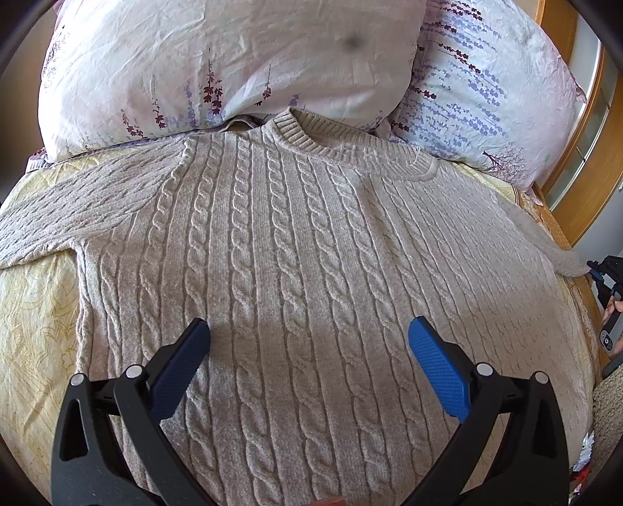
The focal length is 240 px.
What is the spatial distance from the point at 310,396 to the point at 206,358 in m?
0.052

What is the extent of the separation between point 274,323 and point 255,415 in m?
0.048

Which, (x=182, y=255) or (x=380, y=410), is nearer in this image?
(x=380, y=410)

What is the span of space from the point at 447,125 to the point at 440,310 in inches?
11.03

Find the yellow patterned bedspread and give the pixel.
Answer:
[35, 311]

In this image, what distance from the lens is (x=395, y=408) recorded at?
0.314 ft

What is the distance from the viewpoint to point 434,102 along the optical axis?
25.0 centimetres

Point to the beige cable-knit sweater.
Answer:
[304, 273]

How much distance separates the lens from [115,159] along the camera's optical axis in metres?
0.176

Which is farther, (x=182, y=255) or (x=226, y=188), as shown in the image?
(x=226, y=188)

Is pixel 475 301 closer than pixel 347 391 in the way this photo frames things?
No

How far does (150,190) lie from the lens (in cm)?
15.3

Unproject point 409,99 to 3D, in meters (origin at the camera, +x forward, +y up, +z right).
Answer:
(0.270, 0.221, 0.142)

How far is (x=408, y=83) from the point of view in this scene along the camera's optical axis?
0.233 meters

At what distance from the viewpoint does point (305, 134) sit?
0.239m

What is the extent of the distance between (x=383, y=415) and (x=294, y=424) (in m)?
0.043

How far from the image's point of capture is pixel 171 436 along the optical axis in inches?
2.67

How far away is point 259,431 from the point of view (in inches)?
3.18

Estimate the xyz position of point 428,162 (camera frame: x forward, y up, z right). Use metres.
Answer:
(0.276, 0.122, 0.159)
